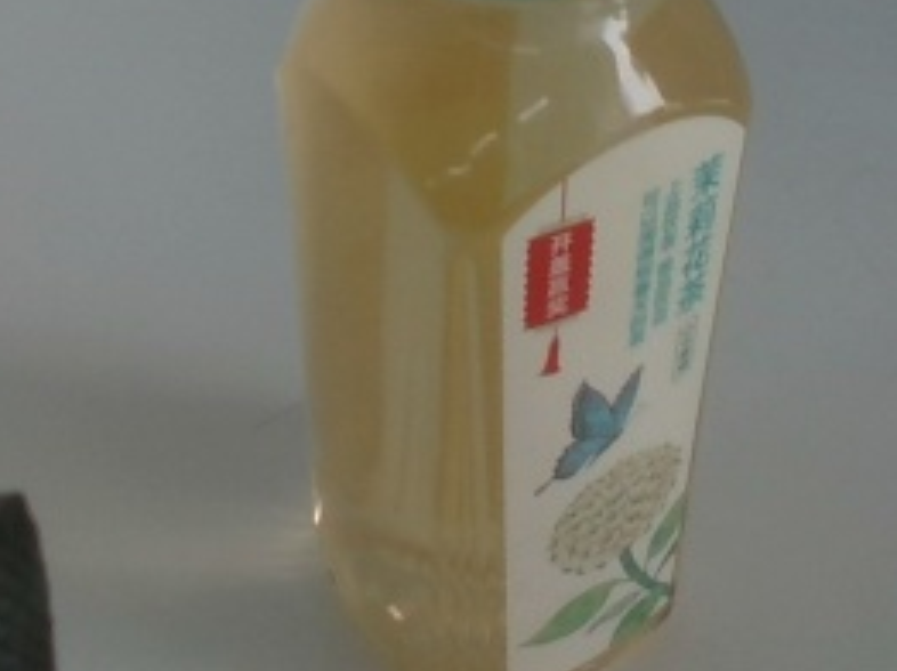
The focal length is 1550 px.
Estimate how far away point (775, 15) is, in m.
0.486
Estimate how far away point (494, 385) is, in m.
0.228
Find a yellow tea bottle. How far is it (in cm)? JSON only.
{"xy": [511, 77], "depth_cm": 20.0}
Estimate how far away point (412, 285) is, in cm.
22.1
